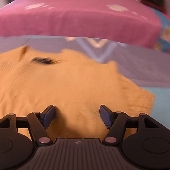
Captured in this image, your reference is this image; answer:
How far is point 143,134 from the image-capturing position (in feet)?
0.196

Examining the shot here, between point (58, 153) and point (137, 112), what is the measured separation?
14.6 cm

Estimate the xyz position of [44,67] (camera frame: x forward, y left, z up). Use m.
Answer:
(0.237, 0.089, 0.039)

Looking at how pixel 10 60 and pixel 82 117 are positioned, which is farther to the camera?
pixel 10 60

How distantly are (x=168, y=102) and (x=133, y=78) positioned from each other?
0.335 feet

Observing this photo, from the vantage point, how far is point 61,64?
23.8 cm

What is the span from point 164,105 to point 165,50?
682 millimetres

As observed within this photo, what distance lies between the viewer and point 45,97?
0.596 ft

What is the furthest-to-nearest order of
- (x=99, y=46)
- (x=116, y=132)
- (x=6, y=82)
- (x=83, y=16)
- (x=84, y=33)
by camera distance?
(x=84, y=33) > (x=83, y=16) > (x=99, y=46) > (x=6, y=82) > (x=116, y=132)

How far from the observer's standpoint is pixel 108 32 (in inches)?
25.55

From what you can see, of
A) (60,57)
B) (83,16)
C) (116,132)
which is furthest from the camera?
(83,16)

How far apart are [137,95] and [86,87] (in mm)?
91

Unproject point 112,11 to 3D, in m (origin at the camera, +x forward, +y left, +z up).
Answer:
(0.560, -0.170, 0.439)

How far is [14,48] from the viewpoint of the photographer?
0.298 m

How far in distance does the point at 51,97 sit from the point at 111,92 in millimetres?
101

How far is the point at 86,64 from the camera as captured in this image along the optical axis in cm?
22.3

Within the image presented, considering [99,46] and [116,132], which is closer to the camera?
[116,132]

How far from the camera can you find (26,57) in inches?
10.45

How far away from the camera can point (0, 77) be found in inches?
8.20

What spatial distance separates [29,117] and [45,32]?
0.780 metres

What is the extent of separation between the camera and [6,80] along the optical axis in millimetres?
203

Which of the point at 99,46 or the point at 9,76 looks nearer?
the point at 9,76

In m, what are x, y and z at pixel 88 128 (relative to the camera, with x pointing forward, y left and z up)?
(0.146, -0.006, -0.060)
